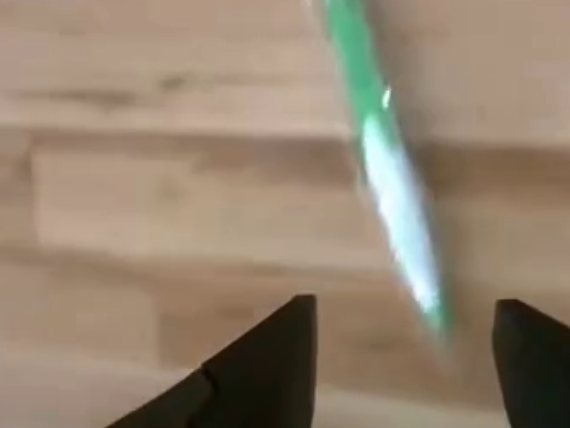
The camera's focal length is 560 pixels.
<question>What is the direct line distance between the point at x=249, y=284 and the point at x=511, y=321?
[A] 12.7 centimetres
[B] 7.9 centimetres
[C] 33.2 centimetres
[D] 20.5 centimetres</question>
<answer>A</answer>
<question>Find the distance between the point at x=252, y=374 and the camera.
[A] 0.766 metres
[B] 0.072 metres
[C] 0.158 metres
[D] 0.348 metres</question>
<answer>B</answer>
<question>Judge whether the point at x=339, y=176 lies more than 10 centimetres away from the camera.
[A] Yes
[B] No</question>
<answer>A</answer>
